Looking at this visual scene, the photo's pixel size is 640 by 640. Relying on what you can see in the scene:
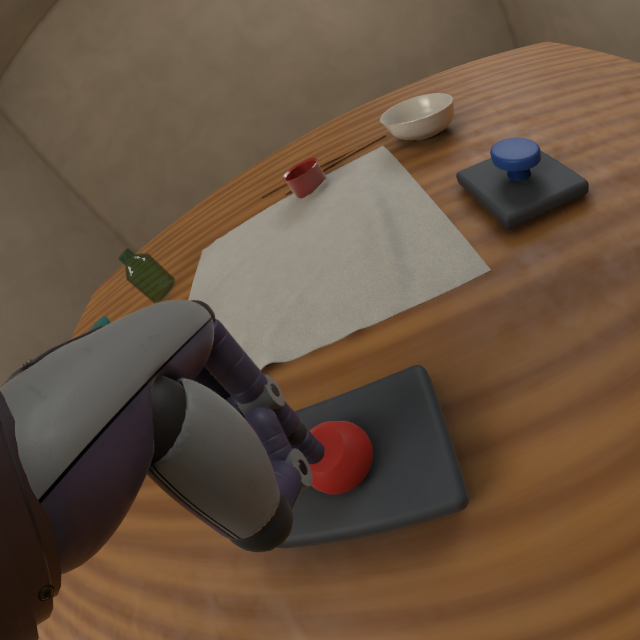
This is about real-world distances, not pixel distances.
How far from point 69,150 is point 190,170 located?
1.421 meters

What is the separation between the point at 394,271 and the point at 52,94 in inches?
149.13

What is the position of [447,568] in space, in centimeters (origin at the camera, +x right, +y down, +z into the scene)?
(8.3, 16.3, 15.9)

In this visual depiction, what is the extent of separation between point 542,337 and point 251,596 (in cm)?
32.2

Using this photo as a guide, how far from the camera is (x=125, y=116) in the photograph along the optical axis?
2.284m

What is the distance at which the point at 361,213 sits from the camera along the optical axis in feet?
1.453

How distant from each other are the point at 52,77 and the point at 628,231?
13.028 ft

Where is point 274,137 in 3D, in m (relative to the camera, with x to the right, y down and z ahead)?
(-0.429, -1.719, 2.723)

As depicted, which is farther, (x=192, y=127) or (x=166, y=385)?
(x=192, y=127)

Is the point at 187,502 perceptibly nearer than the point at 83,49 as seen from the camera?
Yes

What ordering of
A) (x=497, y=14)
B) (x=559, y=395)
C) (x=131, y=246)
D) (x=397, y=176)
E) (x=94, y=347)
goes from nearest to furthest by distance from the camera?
(x=94, y=347) → (x=559, y=395) → (x=397, y=176) → (x=497, y=14) → (x=131, y=246)

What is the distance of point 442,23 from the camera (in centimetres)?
194.4

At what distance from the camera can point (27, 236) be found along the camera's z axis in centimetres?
201.0

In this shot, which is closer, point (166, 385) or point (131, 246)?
point (166, 385)

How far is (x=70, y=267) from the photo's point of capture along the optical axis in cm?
242.5

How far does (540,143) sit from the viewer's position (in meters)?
0.345

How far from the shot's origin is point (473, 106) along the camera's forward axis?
0.500 metres

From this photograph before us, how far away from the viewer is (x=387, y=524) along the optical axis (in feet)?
0.561

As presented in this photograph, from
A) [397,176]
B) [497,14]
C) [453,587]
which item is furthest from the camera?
[497,14]

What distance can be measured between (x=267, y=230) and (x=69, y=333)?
2644 mm

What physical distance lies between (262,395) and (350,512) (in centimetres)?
10.8

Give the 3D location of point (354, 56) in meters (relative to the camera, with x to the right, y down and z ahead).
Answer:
(0.304, -2.324, 2.209)

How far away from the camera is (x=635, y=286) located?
0.610 feet
